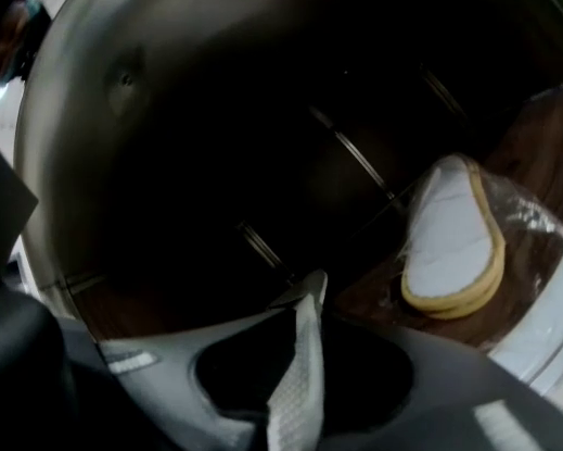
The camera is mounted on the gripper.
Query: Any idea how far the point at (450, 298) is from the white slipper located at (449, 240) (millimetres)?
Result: 50 millimetres
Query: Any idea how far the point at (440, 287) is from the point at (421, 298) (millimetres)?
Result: 14 millimetres
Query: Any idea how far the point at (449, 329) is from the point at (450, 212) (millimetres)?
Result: 97 millimetres
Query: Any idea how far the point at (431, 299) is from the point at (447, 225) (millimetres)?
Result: 68 millimetres
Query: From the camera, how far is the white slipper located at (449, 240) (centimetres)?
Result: 8.1 centimetres
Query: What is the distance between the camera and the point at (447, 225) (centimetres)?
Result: 9.2 centimetres
